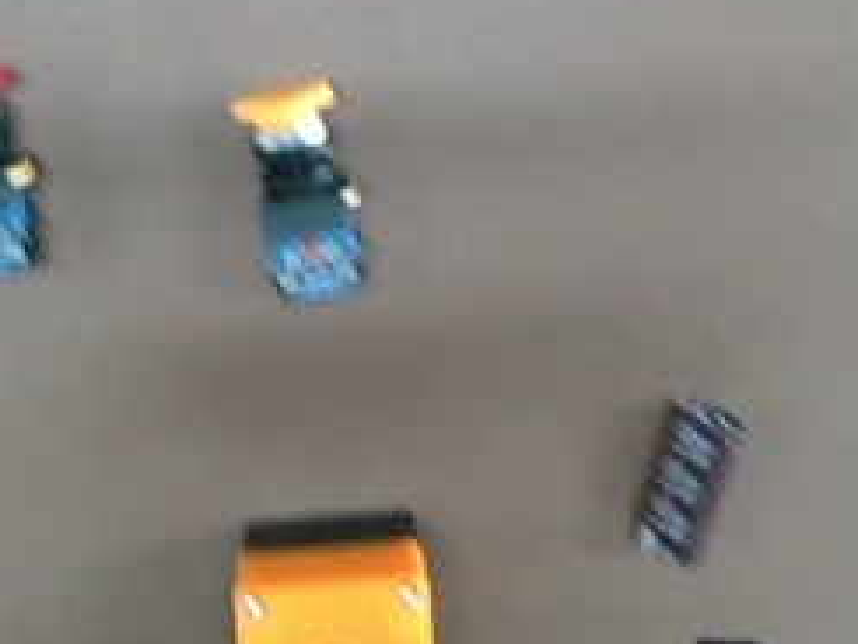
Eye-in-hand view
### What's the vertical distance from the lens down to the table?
0.527 metres

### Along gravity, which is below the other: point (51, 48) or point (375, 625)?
point (51, 48)

